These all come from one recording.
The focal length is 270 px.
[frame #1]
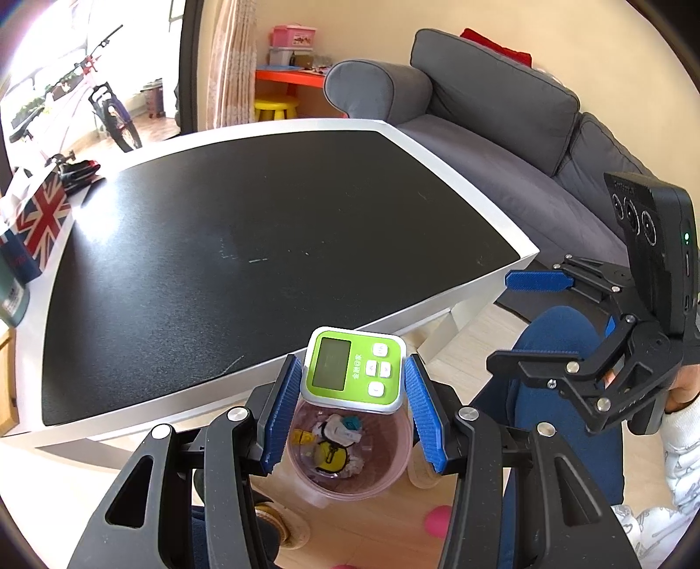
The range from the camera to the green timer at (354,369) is 119 millimetres.
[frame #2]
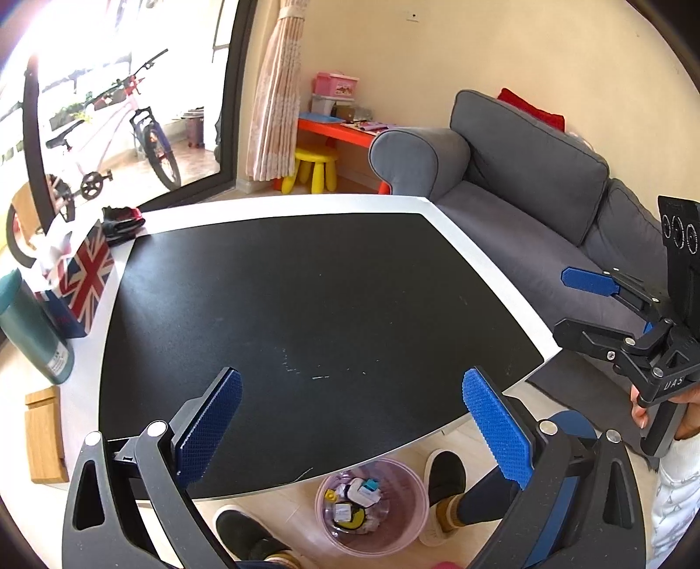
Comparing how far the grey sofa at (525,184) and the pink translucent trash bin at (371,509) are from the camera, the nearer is the pink translucent trash bin.
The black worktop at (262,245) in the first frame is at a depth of 265 millimetres.
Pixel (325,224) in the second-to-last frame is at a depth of 303 millimetres.
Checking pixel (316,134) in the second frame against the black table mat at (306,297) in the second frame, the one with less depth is the black table mat at (306,297) in the second frame.
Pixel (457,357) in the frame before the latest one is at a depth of 753 millimetres.
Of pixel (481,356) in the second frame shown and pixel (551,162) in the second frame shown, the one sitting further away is pixel (551,162) in the second frame shown.
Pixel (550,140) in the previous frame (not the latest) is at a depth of 768 millimetres.
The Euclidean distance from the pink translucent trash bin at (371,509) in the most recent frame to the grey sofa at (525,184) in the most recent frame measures 1282 millimetres.
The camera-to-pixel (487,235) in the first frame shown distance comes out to 370 millimetres.
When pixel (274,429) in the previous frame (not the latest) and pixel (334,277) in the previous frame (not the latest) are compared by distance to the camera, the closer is pixel (274,429) in the previous frame (not the latest).
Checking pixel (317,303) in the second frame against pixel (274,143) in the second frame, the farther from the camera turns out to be pixel (274,143) in the second frame.
